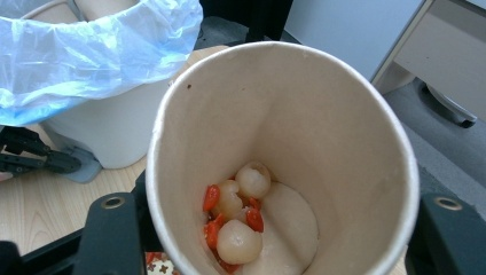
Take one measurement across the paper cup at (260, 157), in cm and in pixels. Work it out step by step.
Physical size ≈ 7.3 cm
Opposite edges: (148, 157), (414, 159)
Size in pixels = √((414 - 148)² + (159 - 157)²) = 266 px
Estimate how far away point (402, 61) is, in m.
1.290
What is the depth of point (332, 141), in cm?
10.3
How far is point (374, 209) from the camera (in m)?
0.079
